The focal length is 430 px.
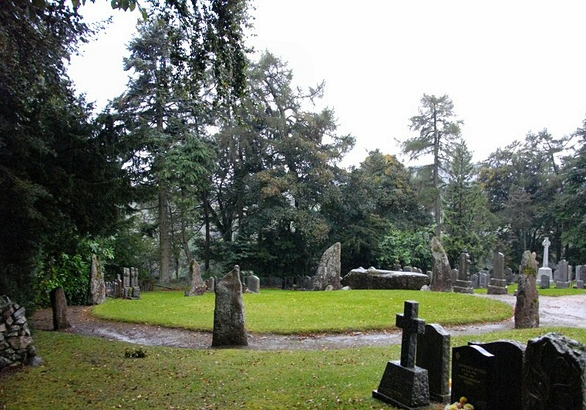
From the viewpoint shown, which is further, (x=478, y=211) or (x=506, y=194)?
(x=506, y=194)

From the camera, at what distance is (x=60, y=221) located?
32.3 ft

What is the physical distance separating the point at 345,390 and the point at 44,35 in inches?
395

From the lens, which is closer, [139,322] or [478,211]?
[139,322]

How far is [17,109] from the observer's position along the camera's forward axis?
941 cm

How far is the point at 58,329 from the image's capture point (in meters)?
13.6

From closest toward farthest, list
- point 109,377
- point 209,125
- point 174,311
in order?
point 109,377, point 174,311, point 209,125

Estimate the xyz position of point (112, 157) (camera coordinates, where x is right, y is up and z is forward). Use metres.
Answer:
(-4.36, 1.15, 10.43)

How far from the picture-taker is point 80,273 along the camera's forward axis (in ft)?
69.4

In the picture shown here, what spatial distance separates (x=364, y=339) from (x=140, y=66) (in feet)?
82.9

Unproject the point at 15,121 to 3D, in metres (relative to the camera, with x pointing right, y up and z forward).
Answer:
(-6.00, 1.80, 9.33)

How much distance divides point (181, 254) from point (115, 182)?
36982 mm

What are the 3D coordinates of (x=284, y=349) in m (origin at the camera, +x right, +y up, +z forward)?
(-0.22, -3.61, 10.82)

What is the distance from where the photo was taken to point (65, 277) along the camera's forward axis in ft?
66.8

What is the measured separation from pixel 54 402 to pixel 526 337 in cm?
1009

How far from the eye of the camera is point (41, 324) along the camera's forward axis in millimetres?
14805

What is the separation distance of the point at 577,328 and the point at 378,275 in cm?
1174

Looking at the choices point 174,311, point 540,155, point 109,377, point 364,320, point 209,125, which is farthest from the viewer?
point 540,155

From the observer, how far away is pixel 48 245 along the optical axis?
1262 centimetres

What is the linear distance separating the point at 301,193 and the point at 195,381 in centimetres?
2581

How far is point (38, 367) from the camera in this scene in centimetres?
876

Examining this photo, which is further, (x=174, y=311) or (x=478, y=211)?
(x=478, y=211)

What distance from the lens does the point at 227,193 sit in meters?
36.8
